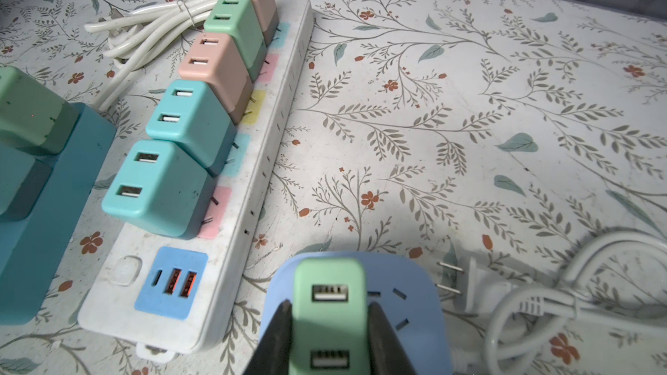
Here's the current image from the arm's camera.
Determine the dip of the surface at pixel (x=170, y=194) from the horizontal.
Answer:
About 86°
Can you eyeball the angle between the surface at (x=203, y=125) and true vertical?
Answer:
About 2°
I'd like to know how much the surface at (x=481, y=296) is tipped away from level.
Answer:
About 5°
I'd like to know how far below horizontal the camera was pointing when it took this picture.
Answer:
About 66°
